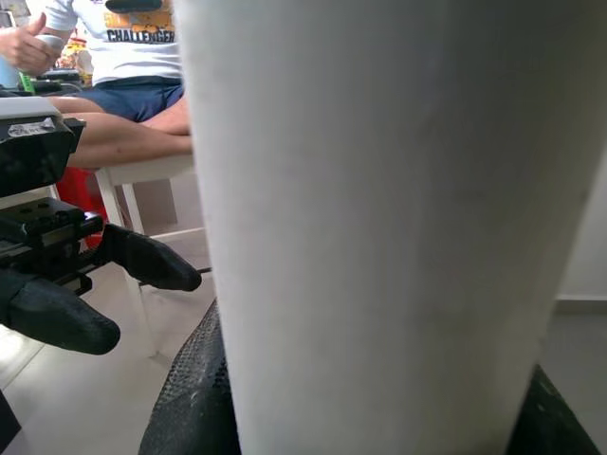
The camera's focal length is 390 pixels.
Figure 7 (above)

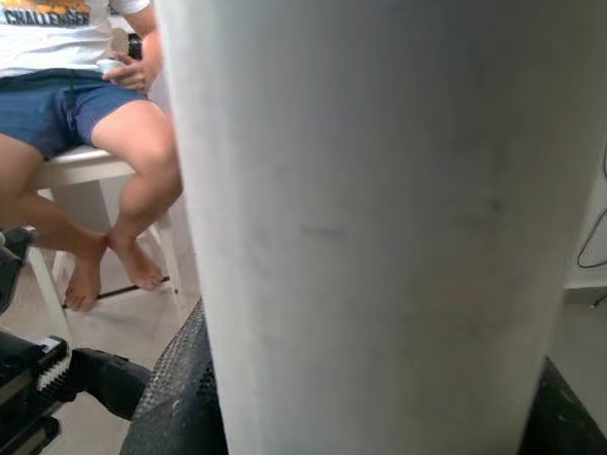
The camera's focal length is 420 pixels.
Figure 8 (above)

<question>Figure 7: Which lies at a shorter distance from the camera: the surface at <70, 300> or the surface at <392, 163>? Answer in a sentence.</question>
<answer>The surface at <392, 163> is the nearer one.</answer>
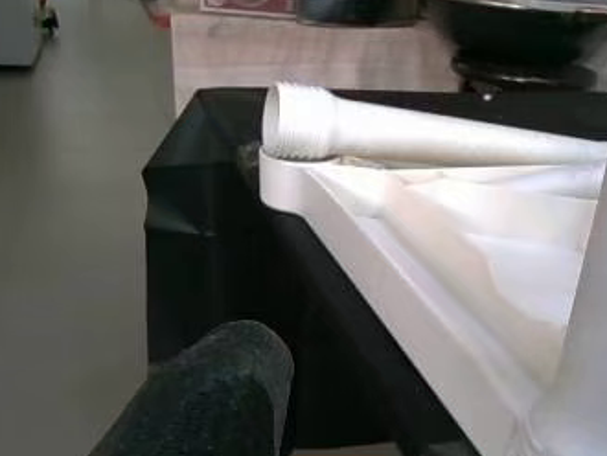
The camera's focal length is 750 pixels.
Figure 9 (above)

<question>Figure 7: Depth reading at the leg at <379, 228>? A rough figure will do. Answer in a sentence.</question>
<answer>I'd estimate 56 mm.</answer>
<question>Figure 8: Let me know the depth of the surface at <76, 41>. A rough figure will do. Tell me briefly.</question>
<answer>Roughly 1028 mm.</answer>
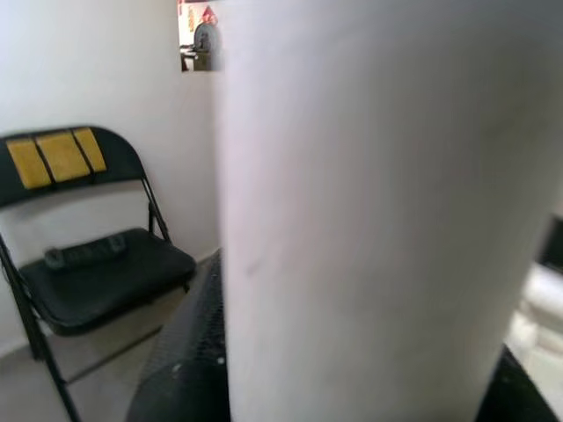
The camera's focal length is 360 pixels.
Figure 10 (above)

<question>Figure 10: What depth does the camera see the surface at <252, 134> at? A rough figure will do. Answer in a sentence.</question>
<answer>Its depth is about 62 mm.</answer>
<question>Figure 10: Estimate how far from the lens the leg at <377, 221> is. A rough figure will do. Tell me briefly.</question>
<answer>Maybe 58 mm.</answer>
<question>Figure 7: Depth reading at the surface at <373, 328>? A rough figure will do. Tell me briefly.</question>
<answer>61 mm, roughly.</answer>
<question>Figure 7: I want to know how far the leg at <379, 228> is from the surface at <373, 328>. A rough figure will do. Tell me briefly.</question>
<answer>Best guess: 17 mm.</answer>
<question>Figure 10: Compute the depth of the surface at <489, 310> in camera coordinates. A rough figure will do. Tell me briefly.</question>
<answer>Close to 64 mm.</answer>
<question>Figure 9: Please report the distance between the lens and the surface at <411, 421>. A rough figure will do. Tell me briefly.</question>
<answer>294 mm or so.</answer>
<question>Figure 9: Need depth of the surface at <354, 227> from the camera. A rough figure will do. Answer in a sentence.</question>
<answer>The depth is 387 mm.</answer>
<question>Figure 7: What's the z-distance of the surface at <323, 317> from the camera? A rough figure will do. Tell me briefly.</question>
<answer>Approximately 62 mm.</answer>
